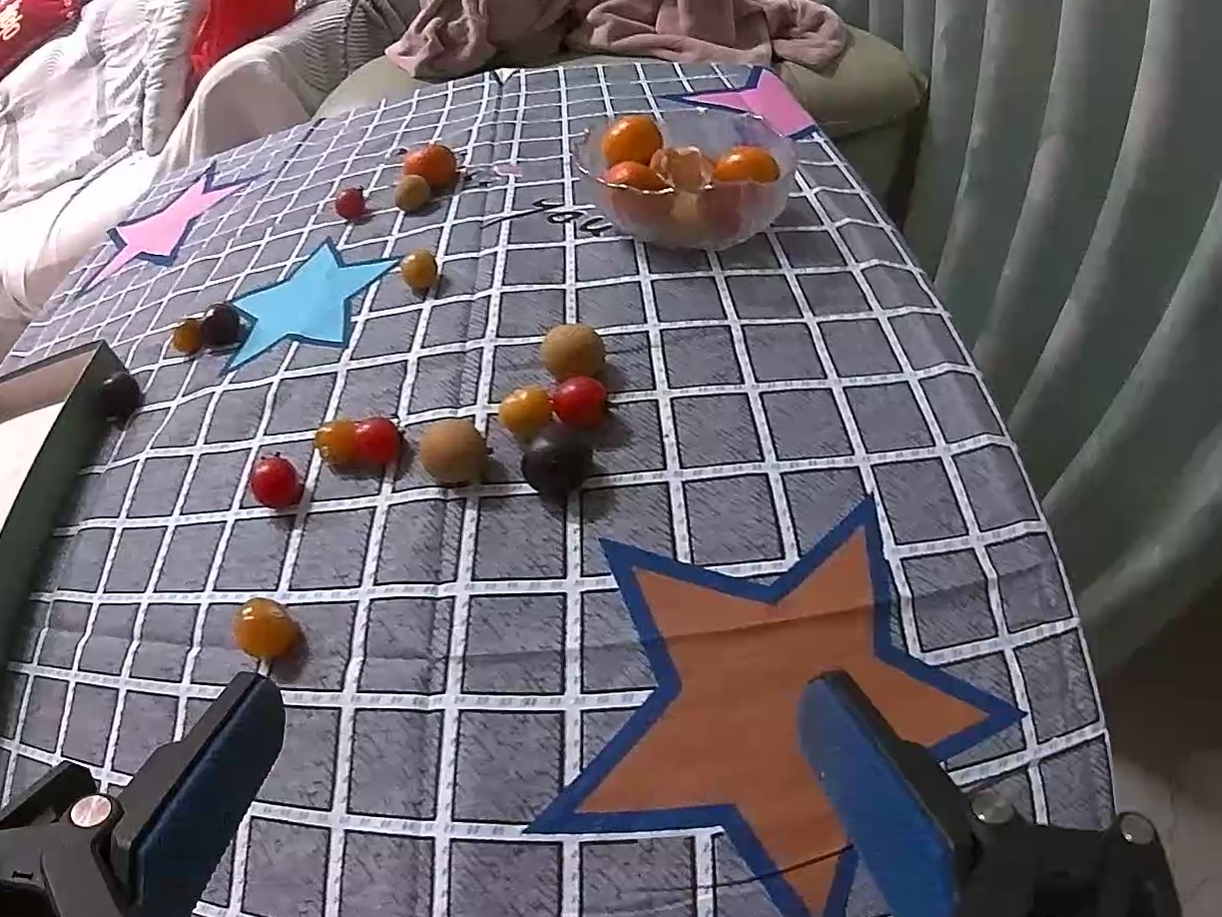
In OpenGL-style texture coordinates with v = 0 at the bottom of the image, which has the greater v, the orange star or the dark round fruit @ (556, 458)? the dark round fruit
Suppose the photo is turned upside down. Does the orange star end up nearer the top than the dark round fruit @ (556, 458)? yes
